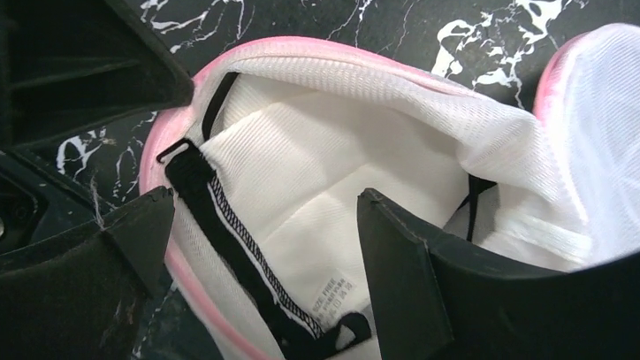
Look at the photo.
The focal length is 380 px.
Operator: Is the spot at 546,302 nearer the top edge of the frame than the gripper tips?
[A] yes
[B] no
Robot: [B] no
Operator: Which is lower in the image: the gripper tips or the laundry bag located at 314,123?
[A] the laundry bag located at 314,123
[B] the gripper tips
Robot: [B] the gripper tips
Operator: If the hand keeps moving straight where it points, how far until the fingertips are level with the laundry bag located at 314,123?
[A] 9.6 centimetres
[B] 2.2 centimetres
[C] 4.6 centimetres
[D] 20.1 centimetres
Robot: [C] 4.6 centimetres
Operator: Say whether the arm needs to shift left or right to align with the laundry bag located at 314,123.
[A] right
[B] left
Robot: [A] right
